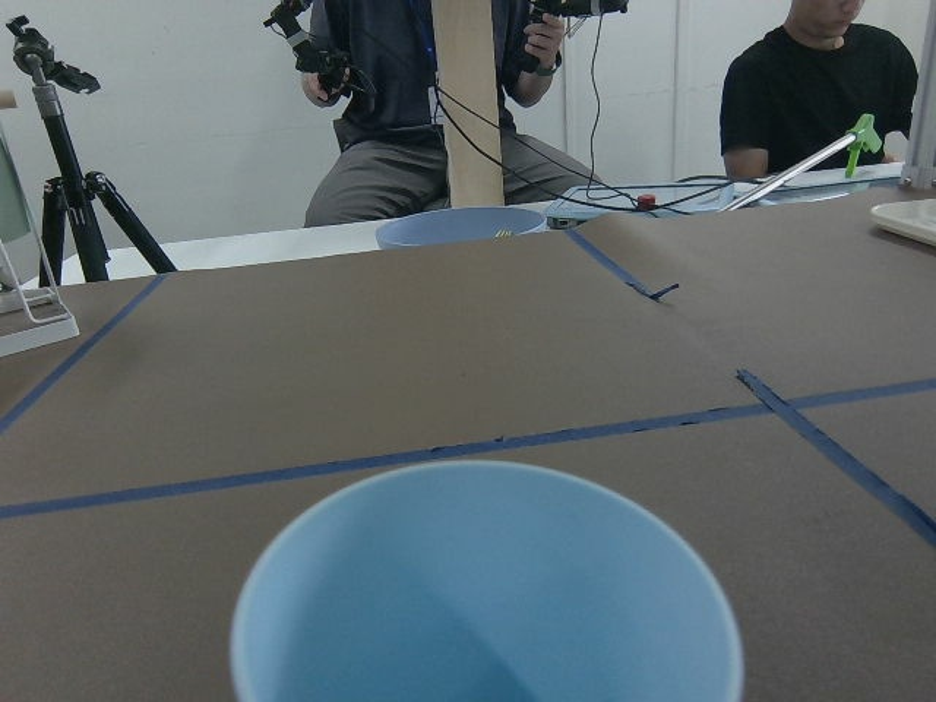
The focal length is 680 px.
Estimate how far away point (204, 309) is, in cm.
55.3
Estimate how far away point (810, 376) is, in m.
0.357
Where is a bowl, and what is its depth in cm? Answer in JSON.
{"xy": [353, 581], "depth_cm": 15.3}
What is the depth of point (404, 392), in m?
0.379
